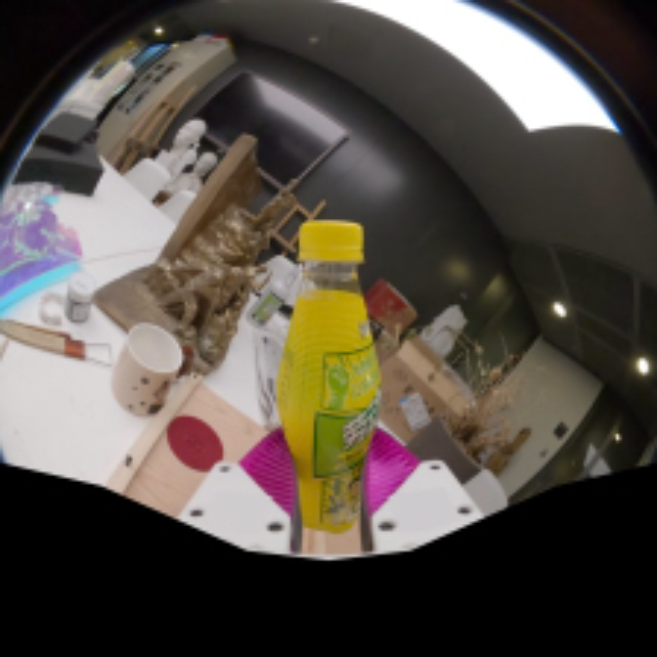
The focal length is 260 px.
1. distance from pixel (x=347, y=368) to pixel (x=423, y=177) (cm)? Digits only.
282
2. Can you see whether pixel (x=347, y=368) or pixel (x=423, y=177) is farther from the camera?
pixel (x=423, y=177)
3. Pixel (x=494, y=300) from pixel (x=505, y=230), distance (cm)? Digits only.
106
